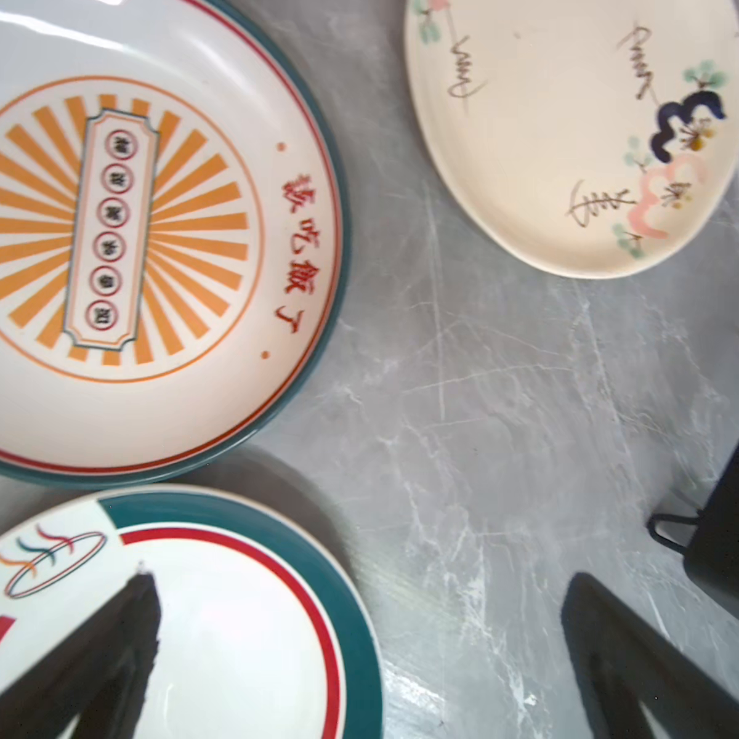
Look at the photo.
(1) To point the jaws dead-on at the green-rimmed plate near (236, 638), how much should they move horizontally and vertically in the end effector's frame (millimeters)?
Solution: 62mm to the left, 110mm down
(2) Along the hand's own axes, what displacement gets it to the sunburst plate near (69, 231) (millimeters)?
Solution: 126mm to the left, 56mm up, 118mm forward
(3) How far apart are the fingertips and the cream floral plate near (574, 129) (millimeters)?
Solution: ~243mm
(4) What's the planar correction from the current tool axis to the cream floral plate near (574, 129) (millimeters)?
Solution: 114mm to the right, 93mm up
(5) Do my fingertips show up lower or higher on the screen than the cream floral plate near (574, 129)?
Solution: lower
